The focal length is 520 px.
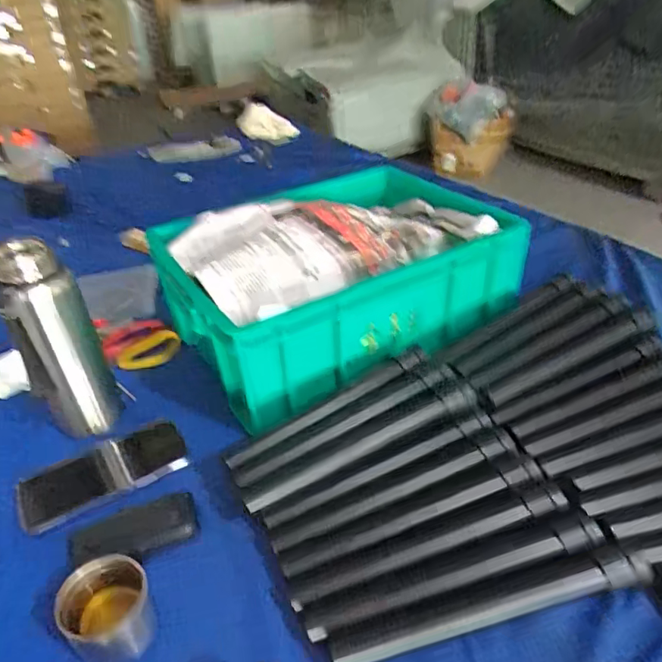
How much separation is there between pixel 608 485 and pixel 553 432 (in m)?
0.071

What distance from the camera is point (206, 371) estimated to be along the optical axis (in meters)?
0.654

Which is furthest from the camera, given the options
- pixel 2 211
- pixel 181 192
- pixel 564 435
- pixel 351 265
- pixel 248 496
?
pixel 181 192

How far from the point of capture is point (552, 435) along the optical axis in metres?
0.516

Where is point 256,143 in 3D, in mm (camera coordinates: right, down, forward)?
(-217, -545, 1525)

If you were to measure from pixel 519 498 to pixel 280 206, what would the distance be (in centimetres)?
46.3

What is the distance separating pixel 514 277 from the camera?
675mm

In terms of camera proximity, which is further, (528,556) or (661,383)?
(661,383)

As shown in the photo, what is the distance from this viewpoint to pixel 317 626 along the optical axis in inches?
14.96

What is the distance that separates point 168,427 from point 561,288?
1.676 ft

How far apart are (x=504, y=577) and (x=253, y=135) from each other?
1389mm

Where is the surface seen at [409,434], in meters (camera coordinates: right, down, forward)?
(0.077, 0.101, 0.504)

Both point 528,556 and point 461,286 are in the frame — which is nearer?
point 528,556

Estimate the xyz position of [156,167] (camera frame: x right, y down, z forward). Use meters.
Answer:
(-0.469, -0.440, 1.403)

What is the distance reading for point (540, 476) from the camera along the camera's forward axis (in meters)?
0.476

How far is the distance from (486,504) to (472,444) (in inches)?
2.67

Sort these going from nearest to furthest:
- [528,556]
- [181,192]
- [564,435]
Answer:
1. [528,556]
2. [564,435]
3. [181,192]

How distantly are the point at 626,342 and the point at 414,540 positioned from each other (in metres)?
0.351

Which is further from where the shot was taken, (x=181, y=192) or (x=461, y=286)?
(x=181, y=192)

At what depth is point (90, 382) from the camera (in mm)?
603

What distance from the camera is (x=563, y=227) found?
3.078ft

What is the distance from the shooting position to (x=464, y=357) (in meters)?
0.592

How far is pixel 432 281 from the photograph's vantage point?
23.26 inches
